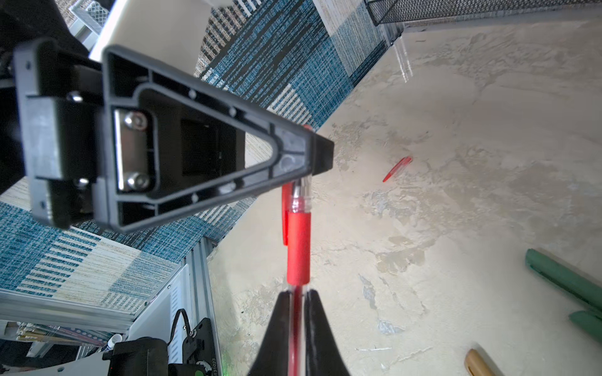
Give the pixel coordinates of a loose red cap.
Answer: (396, 168)
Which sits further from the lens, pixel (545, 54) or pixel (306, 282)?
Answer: Pixel (545, 54).
